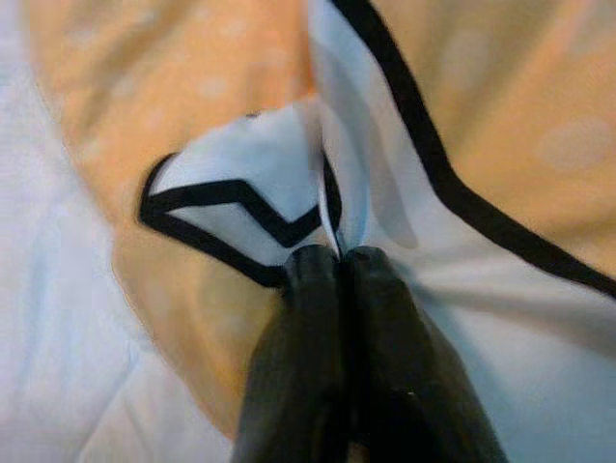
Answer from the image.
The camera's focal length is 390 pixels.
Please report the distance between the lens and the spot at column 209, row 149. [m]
0.095
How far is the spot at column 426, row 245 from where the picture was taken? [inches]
3.9
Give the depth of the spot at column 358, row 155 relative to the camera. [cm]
9.9
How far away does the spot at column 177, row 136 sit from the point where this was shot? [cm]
11.7
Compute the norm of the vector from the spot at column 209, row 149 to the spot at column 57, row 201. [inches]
5.5
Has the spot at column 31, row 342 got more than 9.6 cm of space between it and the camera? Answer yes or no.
Yes.
